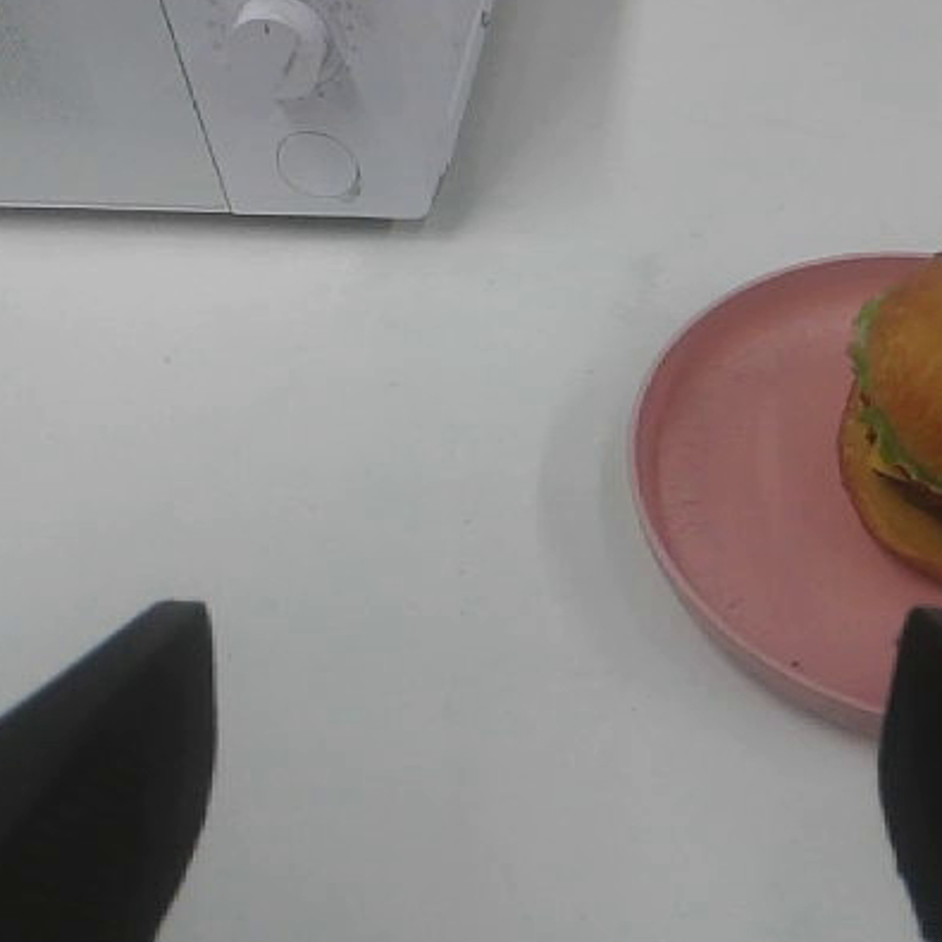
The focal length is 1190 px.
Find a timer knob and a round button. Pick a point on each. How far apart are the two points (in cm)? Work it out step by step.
Timer knob: at (277, 41), depth ≈ 44.7 cm
Round button: at (320, 163), depth ≈ 50.8 cm
Gap across the image ≈ 3.4 cm
Depth gap = 50.8 − 44.7 = 6.1 cm
Total distance = √(gap across the image² + depth gap²) = √(3.4² + 6.1²) = 7.0 cm
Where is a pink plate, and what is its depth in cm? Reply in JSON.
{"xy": [764, 549], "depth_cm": 41.3}
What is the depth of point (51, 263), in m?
0.541
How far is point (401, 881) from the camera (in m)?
0.344
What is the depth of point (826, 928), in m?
0.328
